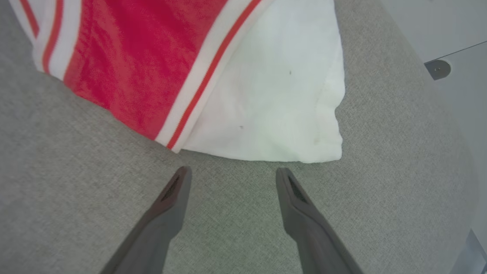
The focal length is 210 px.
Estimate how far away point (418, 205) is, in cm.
21.1
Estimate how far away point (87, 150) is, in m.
0.134
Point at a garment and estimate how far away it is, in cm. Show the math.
Position in the image: (177, 51)
Endpoints: (40, 70), (342, 70)
Apparent size = 342 − 40 = 302 px
Real size ≈ 19.7 cm
Distance from the camera = focal length × real size / apparent size = 210 × 19.7 / 302 = 13.7 cm
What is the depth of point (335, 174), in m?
0.180
